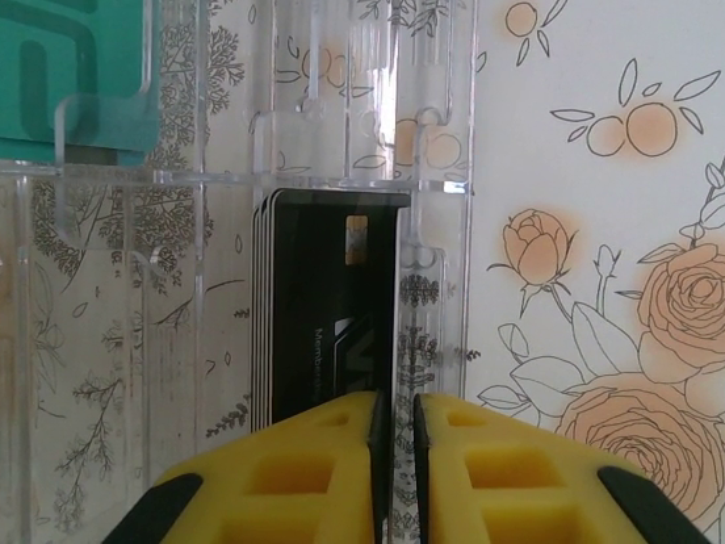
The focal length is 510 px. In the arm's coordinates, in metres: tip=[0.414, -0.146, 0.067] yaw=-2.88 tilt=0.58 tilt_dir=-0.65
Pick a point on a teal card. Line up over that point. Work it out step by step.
Teal card: at (57, 32)
Where the gripper would land: (465, 354)
Error right in the image: about -0.058 m
Error up in the image: about 0.072 m
Image right, in the arm's axes = (cos(yaw), sin(yaw)) = (cos(-2.88), sin(-2.88)) = (-0.966, -0.259)
Image up, in the arm's axes = (-sin(yaw), cos(yaw)) = (0.259, -0.966)
Move = error right * image right + error up * image up = -0.058 * (-0.966, -0.259) + 0.072 * (0.259, -0.966) = (0.075, -0.055) m
Goal = tip + move = (0.414, -0.146) + (0.075, -0.055) = (0.489, -0.201) m
Distance to move = sqrt(0.075^2 + (-0.055)^2) = 0.093 m
Lined up already (within 0.02 m)? 0.093 >= 0.02, so no
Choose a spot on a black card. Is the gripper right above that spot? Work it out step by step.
Black card: at (326, 308)
Where the gripper would land: (465, 354)
Error right in the image: about -0.019 m
Error up in the image: about 0.018 m
Image right, in the arm's axes = (cos(yaw), sin(yaw)) = (cos(-2.88), sin(-2.88)) = (-0.966, -0.259)
Image up, in the arm's axes = (-sin(yaw), cos(yaw)) = (0.259, -0.966)
Move = error right * image right + error up * image up = -0.019 * (-0.966, -0.259) + 0.018 * (0.259, -0.966) = (0.023, -0.012) m
Goal = tip + move = (0.414, -0.146) + (0.023, -0.012) = (0.437, -0.158) m
Distance to move = sqrt(0.023^2 + (-0.012)^2) = 0.026 m
Lined up (within 0.02 m)? 0.026 >= 0.02, so no
